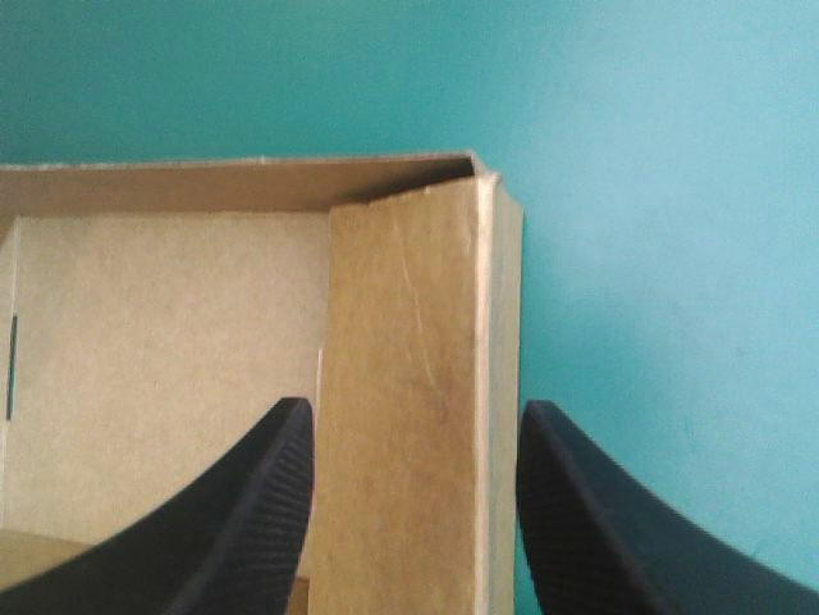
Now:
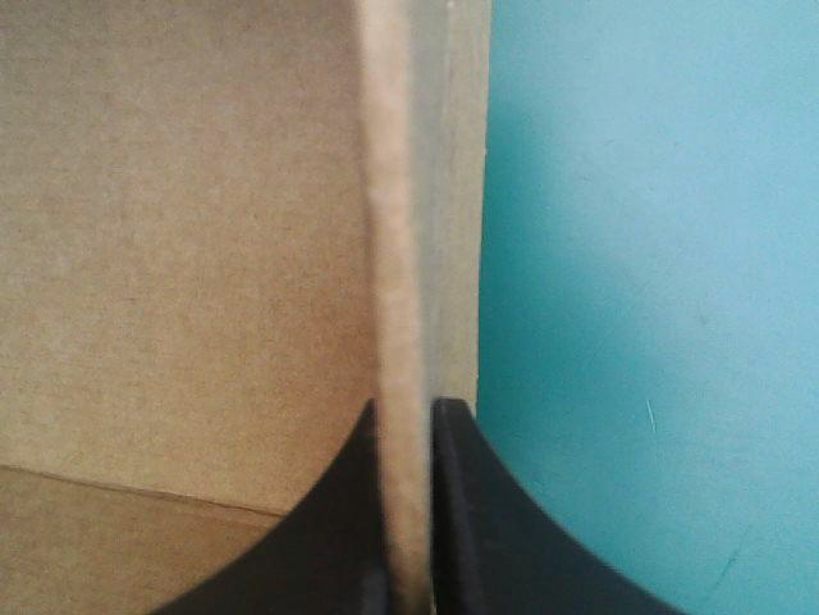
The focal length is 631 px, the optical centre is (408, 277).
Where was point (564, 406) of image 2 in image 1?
[604, 414]
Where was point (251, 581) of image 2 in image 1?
on the gripper
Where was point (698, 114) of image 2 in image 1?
[741, 171]
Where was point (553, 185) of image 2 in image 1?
[609, 220]
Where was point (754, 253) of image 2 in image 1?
[781, 294]
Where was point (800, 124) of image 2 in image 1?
out of view
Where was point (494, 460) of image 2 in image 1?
on the gripper
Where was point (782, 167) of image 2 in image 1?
[811, 222]
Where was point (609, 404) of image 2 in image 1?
[644, 415]
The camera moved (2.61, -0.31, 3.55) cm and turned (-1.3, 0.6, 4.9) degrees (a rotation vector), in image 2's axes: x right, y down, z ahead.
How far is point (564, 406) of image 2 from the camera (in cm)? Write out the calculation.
Match in image 1: (604, 414)
Lens distortion: small
With the camera's turn undone = (604, 414) rotated by (1.3, -0.6, -4.9) degrees = (606, 382)
Shift in x = 606 - 564 = 42 px
Pixels from centre = 606 - 408 = 198 px
Depth = (focal length × move right - pixels from centre × move ahead) / shift = (631 × 2.61 - 198 × 3.55) / 42 = (1646.91 - 702.9) / 42 = 944.01 / 42 = 22.5 cm
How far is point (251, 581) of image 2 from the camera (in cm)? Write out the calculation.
Match in image 1: it moves with the camera, so can't triangulate
Depth by eye ≈ 6.4 cm
